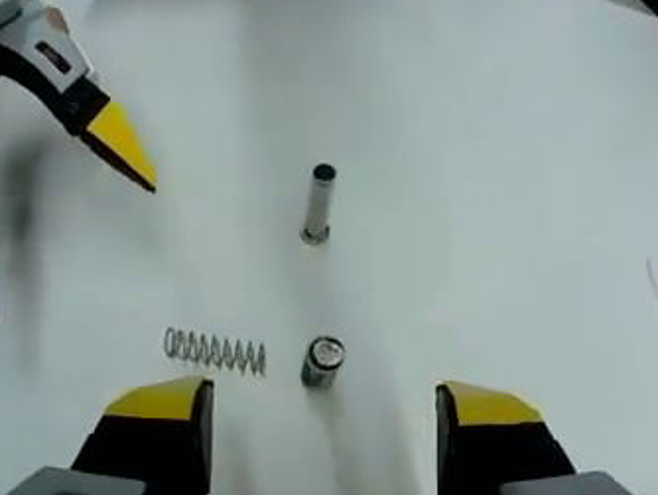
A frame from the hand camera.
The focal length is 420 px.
- the point at column 635, row 314 depth estimate: 24.5 cm.
- direct distance the point at column 635, row 314–the point at column 62, row 113: 38.4 cm.
- more distant of the point at column 296, row 281 / the point at column 255, row 141: The point at column 255, row 141.
- depth reading for the point at column 568, row 286: 25.1 cm.
- the point at column 605, row 482 depth (from camera): 5.2 cm.
- the point at column 75, row 421 distance from lens: 17.9 cm.
